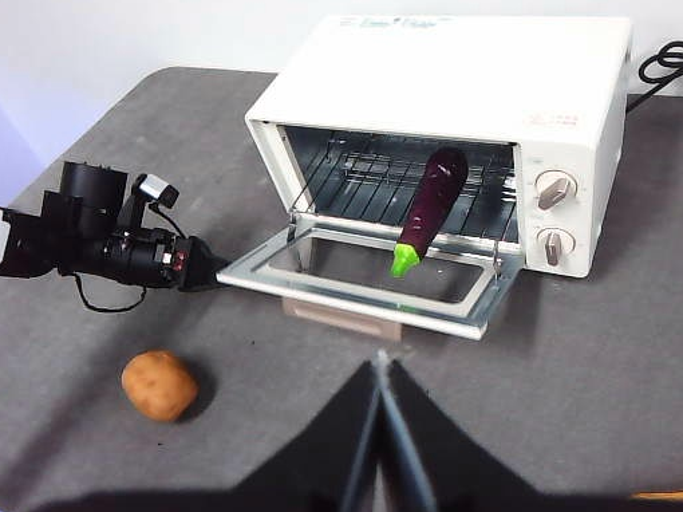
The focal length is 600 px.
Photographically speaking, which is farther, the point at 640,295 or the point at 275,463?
the point at 640,295

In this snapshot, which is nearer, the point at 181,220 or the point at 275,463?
the point at 275,463

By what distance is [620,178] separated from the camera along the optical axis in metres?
0.727

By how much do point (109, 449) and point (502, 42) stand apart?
1.937ft

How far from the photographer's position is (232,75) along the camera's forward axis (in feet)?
3.667

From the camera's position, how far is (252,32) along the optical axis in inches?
41.36

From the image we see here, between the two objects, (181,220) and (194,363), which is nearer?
(194,363)

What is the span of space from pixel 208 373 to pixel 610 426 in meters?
0.420

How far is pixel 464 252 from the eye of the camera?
0.663m

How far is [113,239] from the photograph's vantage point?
2.133 feet

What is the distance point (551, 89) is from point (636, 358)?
0.271 meters

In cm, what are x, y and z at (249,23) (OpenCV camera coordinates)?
(-15.4, -39.3, 103.8)

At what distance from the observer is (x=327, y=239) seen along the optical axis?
74.1cm

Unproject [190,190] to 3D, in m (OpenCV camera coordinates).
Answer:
(-0.222, -0.096, 0.913)

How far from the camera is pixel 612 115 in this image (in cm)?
56.1

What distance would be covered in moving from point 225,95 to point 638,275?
2.450 ft

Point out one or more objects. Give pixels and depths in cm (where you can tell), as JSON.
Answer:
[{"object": "wire rack", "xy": [372, 180]}, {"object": "eggplant", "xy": [429, 207], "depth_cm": 60.3}]

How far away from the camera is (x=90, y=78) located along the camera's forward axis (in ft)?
4.383
